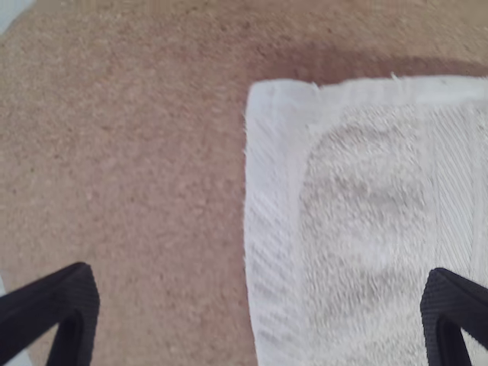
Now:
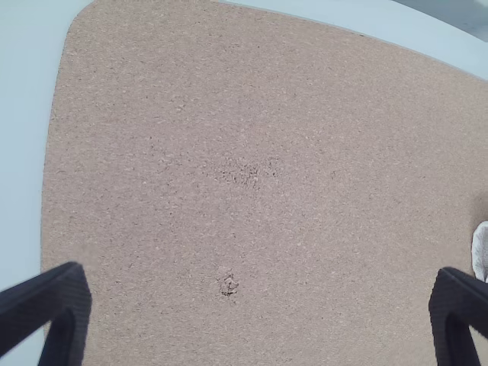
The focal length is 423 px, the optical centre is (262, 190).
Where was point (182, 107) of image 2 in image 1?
[203, 203]
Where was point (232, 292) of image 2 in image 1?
out of view
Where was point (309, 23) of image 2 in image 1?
out of view
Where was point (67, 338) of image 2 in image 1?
on the gripper
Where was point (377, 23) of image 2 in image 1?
out of view
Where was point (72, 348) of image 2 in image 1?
on the gripper
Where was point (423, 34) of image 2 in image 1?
out of view
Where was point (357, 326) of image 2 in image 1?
out of view
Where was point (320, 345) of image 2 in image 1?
out of view
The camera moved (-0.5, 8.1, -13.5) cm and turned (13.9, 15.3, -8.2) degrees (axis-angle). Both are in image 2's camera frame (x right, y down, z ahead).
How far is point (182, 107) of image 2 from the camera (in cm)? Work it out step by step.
Match in image 1: (203, 203)
Lens distortion: small
Corrected for the turn = (203, 203) rotated by (-13.9, -15.3, 8.2) degrees = (66, 296)
Parallax in y = 296 - 107 = 189 px
Pixels from centre = 296 - 190 = 106 px
Depth = (focal length · move down - pixels from centre · move ahead) / parallax = (423 · 8.1 - 106 · (-13.5)) / 189 = (3426.3 - (-1431)) / 189 = 4857.3 / 189 = 25.7 cm
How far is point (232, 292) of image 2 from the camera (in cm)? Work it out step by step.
Match in image 1: out of view, so can't triangulate
Estimated depth ≈ 25.7 cm
